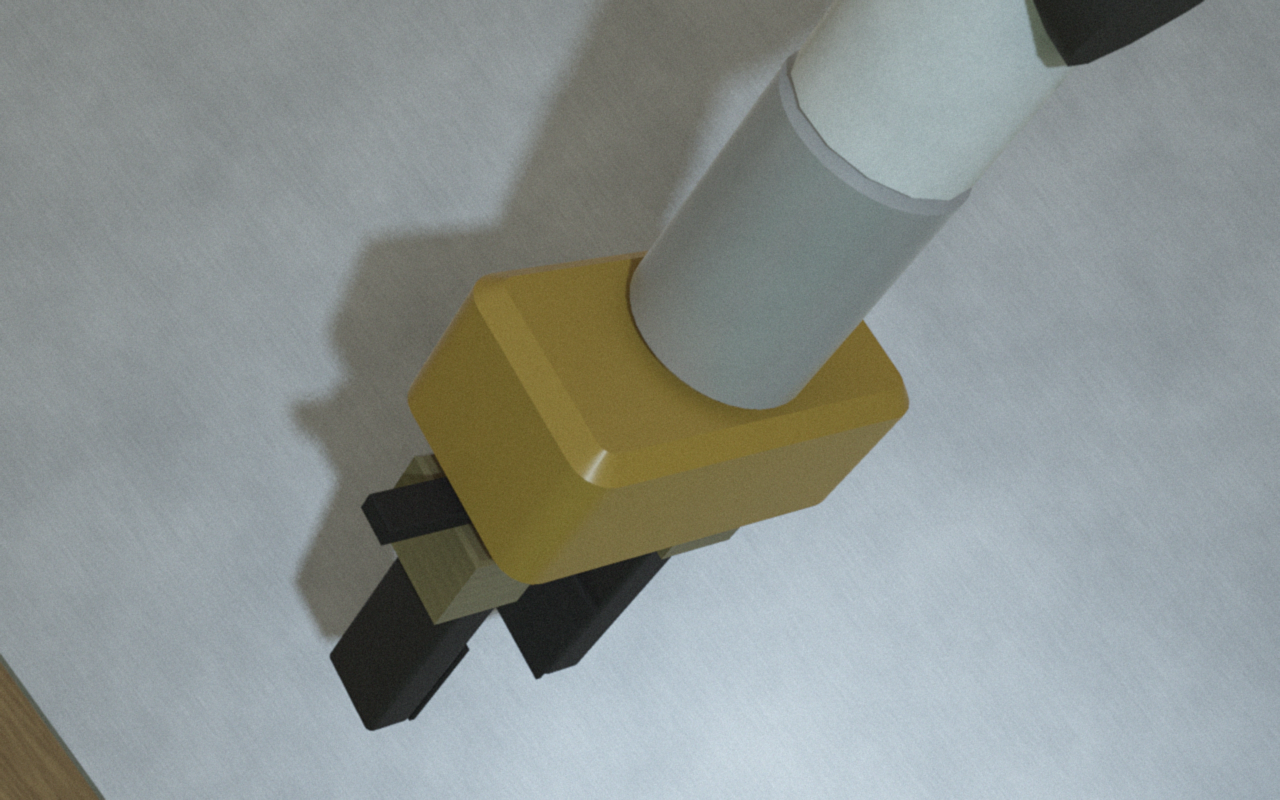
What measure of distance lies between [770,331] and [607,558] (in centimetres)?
6.5

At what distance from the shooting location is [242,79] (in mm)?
625

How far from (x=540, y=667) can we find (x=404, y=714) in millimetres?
45

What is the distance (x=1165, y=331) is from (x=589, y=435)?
323 millimetres

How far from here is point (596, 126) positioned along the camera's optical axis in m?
0.63

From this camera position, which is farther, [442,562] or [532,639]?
[532,639]

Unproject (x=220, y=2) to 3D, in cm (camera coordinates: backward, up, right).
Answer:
(-62.9, 13.2, -13.9)

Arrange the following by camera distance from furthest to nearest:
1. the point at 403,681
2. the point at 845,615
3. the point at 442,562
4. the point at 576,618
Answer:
the point at 845,615 → the point at 576,618 → the point at 403,681 → the point at 442,562

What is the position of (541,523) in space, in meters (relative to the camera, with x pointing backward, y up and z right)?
(-0.378, -0.025, -0.020)

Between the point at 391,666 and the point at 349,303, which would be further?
the point at 349,303

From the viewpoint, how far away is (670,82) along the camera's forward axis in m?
0.63

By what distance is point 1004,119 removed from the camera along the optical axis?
334 millimetres

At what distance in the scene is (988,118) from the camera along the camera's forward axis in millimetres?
332

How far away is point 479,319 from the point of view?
0.38 metres

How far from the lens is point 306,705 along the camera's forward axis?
59.8 cm

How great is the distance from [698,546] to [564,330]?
105 millimetres

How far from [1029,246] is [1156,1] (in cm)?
33.3

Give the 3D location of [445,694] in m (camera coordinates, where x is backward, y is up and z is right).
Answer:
(-0.601, -0.093, -0.062)

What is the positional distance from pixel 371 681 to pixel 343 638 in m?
0.01

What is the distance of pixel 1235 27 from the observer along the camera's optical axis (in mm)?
647

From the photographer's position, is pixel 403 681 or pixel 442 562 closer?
pixel 442 562

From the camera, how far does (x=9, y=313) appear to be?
24.02 inches

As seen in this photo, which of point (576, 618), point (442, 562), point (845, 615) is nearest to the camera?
point (442, 562)
